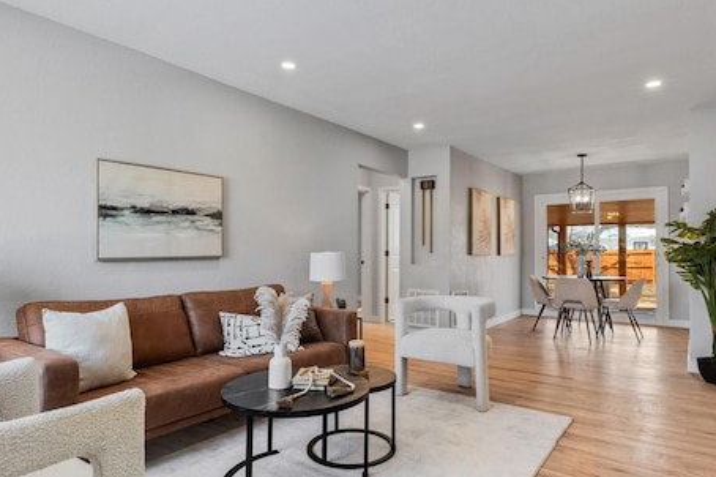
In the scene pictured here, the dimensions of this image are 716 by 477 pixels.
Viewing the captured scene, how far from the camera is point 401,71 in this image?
3653mm

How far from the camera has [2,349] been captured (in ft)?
7.90

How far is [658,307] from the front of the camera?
22.8 ft

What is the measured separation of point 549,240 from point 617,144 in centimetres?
253

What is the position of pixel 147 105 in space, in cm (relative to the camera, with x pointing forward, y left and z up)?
(346, 150, 95)

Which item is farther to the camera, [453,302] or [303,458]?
[453,302]

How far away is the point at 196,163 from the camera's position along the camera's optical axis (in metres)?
3.76

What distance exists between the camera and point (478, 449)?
8.53ft

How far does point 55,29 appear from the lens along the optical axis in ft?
9.84

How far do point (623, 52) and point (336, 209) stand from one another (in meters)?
2.93

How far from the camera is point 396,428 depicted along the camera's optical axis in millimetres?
2902

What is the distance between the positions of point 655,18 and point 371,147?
3407mm

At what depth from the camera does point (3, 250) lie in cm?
275

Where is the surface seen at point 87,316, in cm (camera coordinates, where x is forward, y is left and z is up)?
(260, 147, -43)

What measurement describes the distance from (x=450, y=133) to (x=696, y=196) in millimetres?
2550

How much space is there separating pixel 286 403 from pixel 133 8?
237 centimetres

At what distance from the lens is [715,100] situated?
162 inches

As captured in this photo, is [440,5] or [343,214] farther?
[343,214]

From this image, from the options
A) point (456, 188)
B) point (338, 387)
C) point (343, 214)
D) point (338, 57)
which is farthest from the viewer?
point (456, 188)

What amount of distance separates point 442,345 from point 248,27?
97.5 inches

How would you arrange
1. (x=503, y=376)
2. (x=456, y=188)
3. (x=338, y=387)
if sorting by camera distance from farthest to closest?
1. (x=456, y=188)
2. (x=503, y=376)
3. (x=338, y=387)

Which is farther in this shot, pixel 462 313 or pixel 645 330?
pixel 645 330

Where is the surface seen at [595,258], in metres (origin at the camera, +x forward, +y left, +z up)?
(7.45, -3.85, -0.33)
